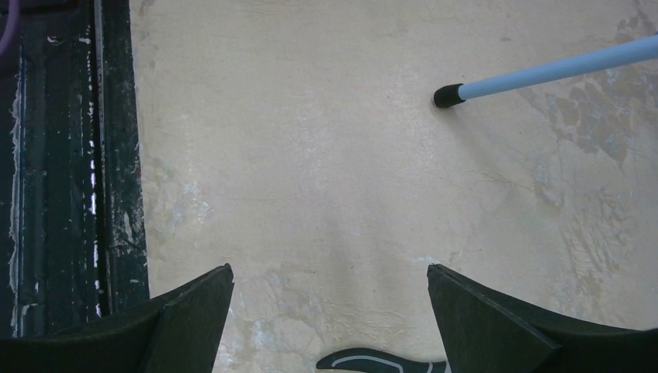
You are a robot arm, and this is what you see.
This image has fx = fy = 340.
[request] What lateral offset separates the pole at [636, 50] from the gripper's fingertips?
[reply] Right 184 mm
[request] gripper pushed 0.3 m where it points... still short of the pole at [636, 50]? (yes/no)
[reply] No
